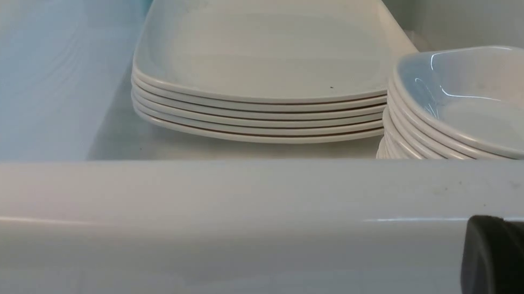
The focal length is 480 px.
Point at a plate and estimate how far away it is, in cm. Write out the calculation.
Pixel: (242, 44)
Opposite edges: (139, 39), (415, 48)
Size in pixels = sqrt((415 - 139)^2 + (48 - 39)^2) = 276 px
True size: about 23.3 cm
Distance from the camera = focal length * true size / size in pixels = 480 * 23.3 / 276 = 40.5 cm
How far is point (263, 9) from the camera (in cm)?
51.0
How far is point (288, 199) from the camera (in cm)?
12.0
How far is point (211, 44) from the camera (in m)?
0.44
